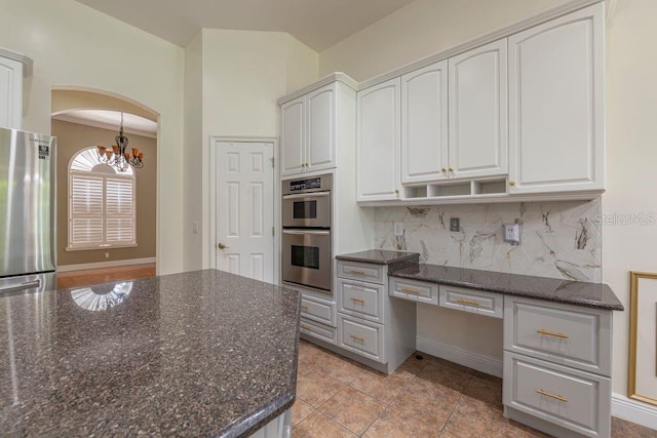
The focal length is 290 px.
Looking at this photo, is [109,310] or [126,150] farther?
[126,150]

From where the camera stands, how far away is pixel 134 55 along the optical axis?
10.6 feet

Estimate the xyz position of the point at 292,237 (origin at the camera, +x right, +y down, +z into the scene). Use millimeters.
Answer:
(-380, 193, 3059)

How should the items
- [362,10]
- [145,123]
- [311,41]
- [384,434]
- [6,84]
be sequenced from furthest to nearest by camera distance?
[145,123] > [311,41] > [362,10] > [6,84] > [384,434]

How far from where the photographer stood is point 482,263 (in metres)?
2.39

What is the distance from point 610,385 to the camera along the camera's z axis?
4.99 ft

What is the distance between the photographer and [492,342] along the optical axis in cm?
240

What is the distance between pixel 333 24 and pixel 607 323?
11.2ft

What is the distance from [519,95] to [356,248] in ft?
5.79

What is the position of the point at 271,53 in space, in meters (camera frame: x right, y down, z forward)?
(-0.64, -1.87, 3.31)

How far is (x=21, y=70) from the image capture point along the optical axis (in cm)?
214

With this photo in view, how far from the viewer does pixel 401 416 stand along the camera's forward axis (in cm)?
190

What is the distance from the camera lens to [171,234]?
3.49 m

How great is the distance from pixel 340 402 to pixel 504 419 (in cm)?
106

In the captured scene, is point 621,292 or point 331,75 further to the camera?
point 331,75

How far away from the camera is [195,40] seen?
3357mm

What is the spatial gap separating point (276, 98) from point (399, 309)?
101 inches

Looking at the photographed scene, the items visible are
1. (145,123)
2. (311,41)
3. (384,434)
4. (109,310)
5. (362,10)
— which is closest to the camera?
(109,310)

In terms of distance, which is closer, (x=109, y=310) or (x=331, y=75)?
(x=109, y=310)

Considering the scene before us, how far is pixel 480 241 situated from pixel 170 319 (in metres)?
2.28

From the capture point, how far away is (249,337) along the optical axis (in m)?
0.84

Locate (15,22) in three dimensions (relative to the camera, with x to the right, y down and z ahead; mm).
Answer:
(-2693, -1698, 2527)

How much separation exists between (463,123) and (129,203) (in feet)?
26.1
